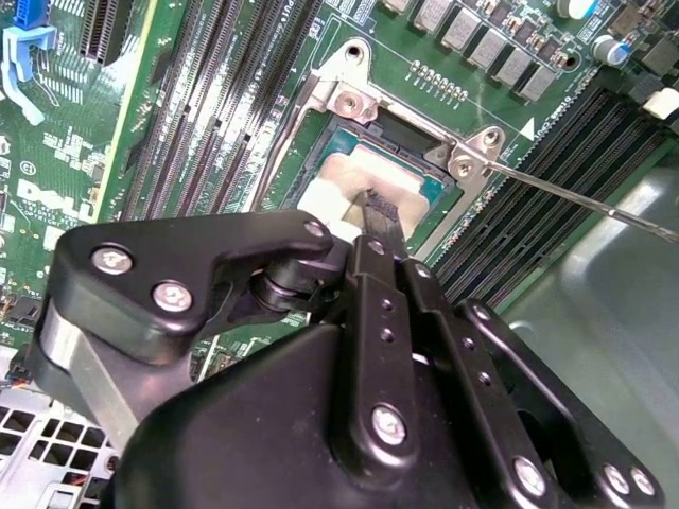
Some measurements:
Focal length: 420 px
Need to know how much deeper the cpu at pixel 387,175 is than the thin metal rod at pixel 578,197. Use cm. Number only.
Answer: 3.6
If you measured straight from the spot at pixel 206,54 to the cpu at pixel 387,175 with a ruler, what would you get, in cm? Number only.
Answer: 6.9
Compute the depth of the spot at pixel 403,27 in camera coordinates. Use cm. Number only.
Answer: 12.5
